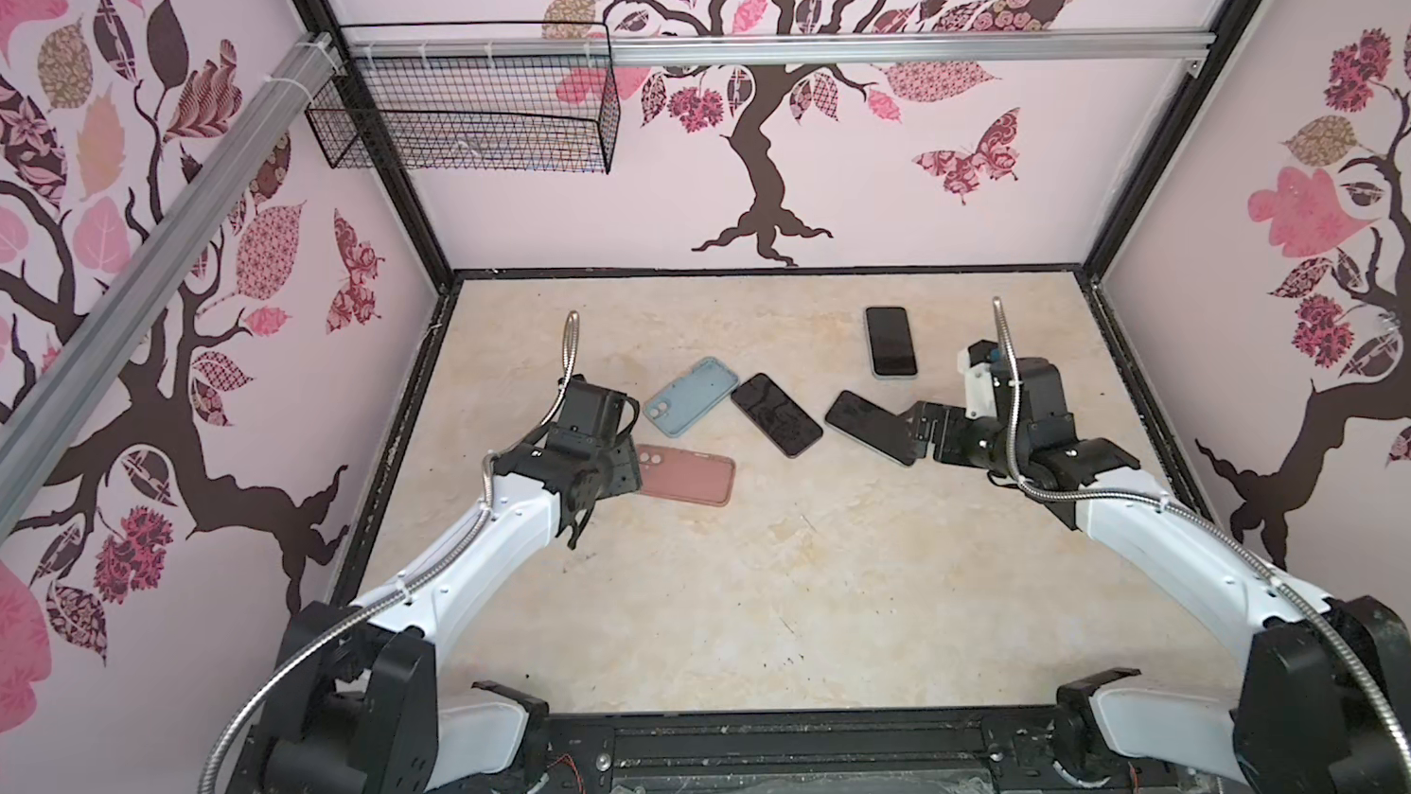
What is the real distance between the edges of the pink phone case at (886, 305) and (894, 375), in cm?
13.7
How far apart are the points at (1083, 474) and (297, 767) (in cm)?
61.3
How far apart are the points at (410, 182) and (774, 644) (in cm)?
88.8
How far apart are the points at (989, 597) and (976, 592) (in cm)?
1.8
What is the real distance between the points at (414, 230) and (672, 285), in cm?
43.9
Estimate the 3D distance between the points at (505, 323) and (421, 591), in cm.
75.7
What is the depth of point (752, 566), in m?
0.90
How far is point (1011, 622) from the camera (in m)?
0.86
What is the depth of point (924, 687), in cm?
80.5
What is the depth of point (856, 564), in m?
0.90
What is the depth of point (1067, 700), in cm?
69.0
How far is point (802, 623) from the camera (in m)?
0.85
